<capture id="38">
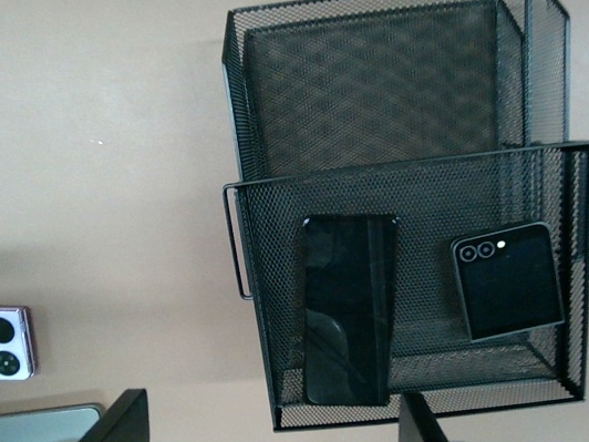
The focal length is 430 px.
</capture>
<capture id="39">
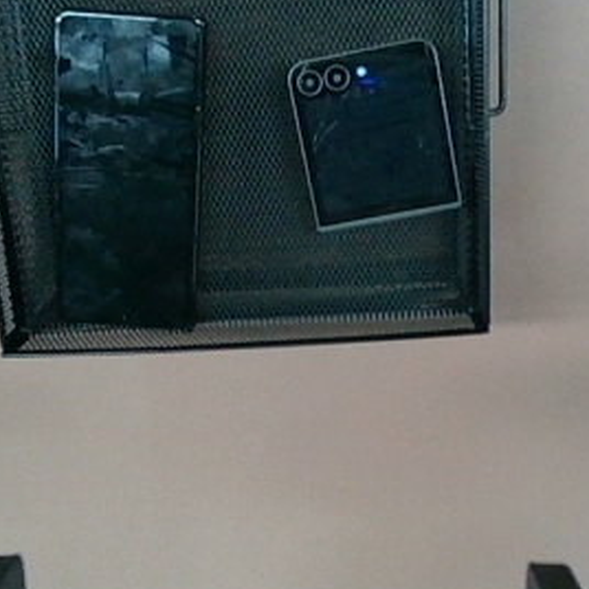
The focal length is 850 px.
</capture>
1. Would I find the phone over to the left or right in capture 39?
Left.
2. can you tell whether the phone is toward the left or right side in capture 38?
Right.
